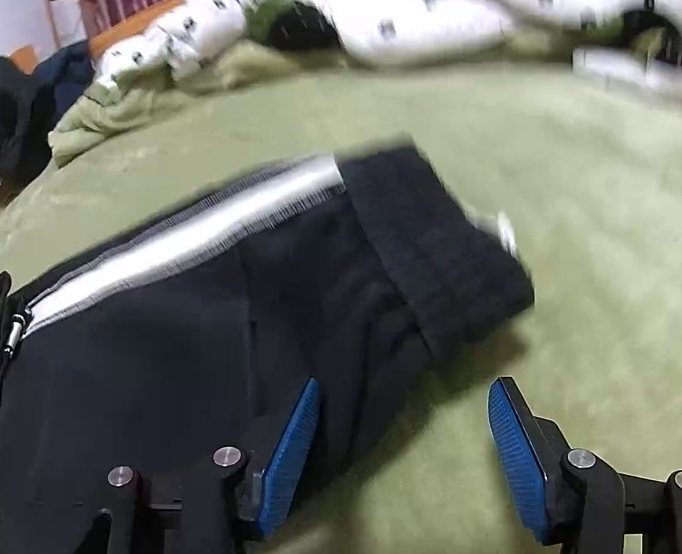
From the lens, pixel (x=661, y=199) is about 0.211m away.
As the crow flies, the green plush bed cover at (x=643, y=300) to the dark ribbed cuff at (x=447, y=269) is 0.126m.
Measured from the camera, the closer of pixel (x=94, y=394) and pixel (x=563, y=215) is pixel (x=94, y=394).
The estimated depth of the dark ribbed cuff at (x=447, y=269) from the camera is 0.138m.
The z-distance from the camera to the crumpled white patterned quilt at (x=428, y=5) is 0.476m.
The camera sees the green plush bed cover at (x=643, y=300) at a depth of 0.158m.
Between pixel (x=374, y=381) and pixel (x=632, y=256), the greater distance from the camera belongs to pixel (x=632, y=256).
The z-distance from the camera to pixel (x=96, y=202) is 0.433m.
